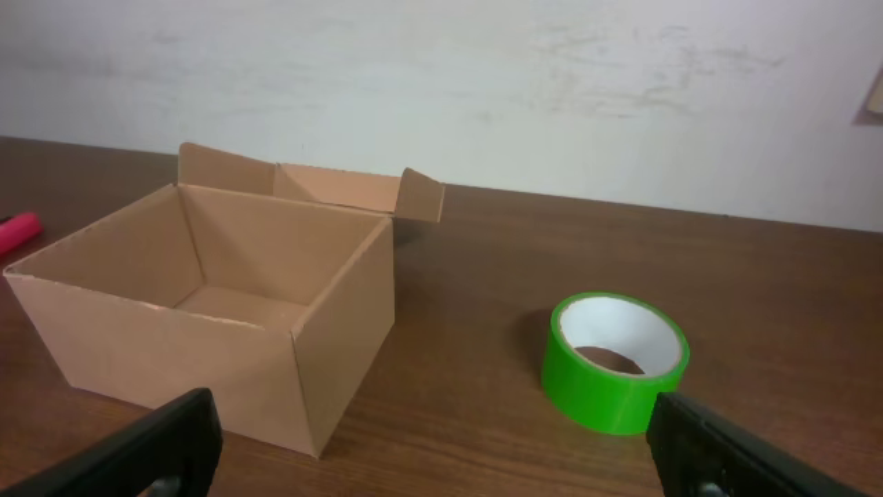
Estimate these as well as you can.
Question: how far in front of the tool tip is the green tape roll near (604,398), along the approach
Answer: 5.6 inches

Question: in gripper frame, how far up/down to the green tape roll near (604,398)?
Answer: 5.1 inches down

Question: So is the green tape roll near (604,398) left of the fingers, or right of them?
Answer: right

